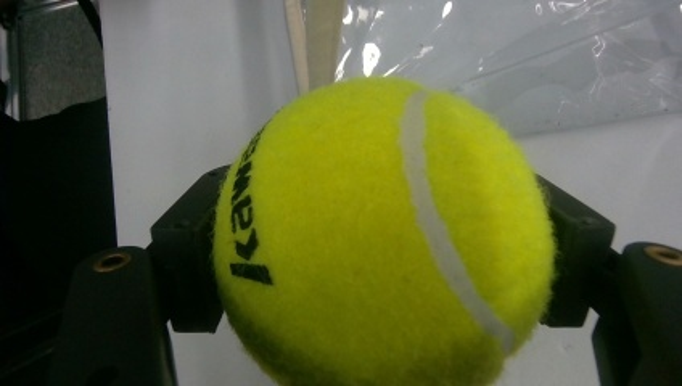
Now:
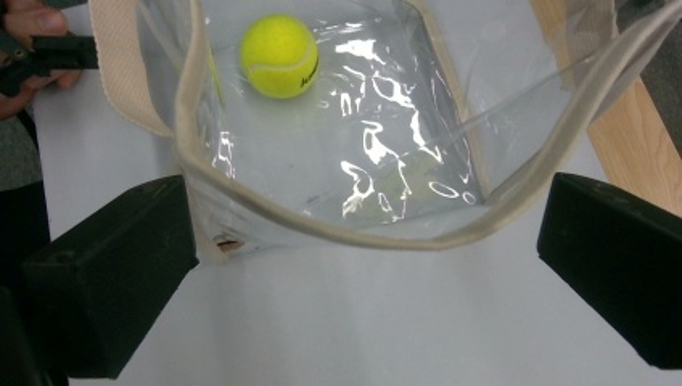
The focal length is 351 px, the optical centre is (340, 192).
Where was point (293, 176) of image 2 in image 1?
[424, 60]
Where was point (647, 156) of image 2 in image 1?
out of view
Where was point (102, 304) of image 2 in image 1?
on the gripper
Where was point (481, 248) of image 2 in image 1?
out of view
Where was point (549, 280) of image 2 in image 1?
out of view
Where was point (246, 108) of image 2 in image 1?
out of view
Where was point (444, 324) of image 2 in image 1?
hidden
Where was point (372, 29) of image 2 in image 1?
out of view
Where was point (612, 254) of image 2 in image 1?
on the gripper
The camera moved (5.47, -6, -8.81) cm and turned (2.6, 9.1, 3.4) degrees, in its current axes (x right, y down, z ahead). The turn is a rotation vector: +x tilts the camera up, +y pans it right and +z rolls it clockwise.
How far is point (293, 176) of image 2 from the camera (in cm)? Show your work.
Match in image 1: (424, 60)
Lens distortion: small
Corrected for the turn = (424, 60) rotated by (-2.6, -9.1, -3.4) degrees = (359, 78)
Shift in y = 78 - 176 = -98 px
Pixels from centre = 78 - 192 = -114 px
Depth = (focal length * move down - pixels from centre * move ahead) / shift = (351 * (-6) - (-114) * (-8.81)) / (-98) = (-2106 - 1004.34) / (-98) = -3110.34 / (-98) = 31.7 cm
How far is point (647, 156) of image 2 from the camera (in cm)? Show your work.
Match in image 1: out of view, so can't triangulate
Depth: about 33.8 cm
